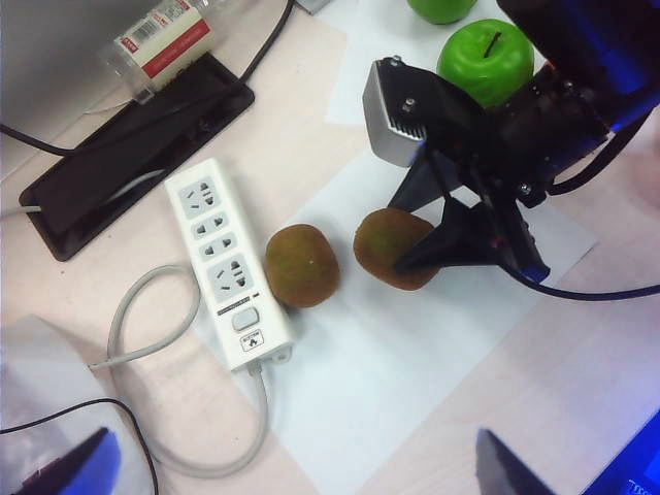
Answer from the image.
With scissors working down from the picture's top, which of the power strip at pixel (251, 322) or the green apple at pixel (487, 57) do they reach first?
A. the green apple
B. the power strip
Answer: A
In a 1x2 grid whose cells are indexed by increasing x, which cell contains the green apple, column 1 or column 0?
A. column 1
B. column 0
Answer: A
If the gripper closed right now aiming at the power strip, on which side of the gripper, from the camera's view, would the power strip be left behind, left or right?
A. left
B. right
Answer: A
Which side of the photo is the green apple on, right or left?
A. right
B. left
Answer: A
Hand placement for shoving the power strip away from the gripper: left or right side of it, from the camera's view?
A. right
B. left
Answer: A
